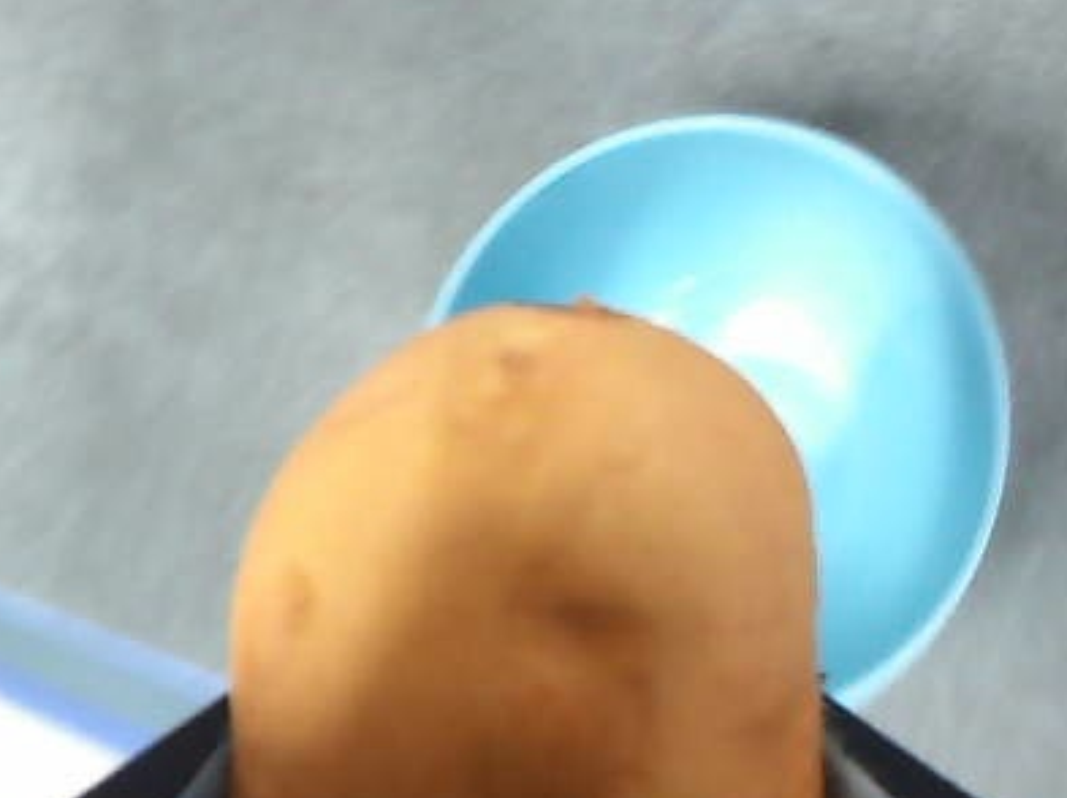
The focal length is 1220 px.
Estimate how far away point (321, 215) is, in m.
0.34
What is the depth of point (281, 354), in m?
0.34
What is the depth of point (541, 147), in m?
0.31
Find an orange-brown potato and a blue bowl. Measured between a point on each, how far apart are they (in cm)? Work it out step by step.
Orange-brown potato: pixel (522, 707), depth ≈ 9.2 cm
Blue bowl: pixel (889, 381), depth ≈ 25.8 cm
Gap across the image ≈ 8.4 cm
Depth gap = 25.8 - 9.2 = 16.6 cm
Total distance = √(gap across the image² + depth gap²) = √(8.4² + 16.6²) = 18.6 cm
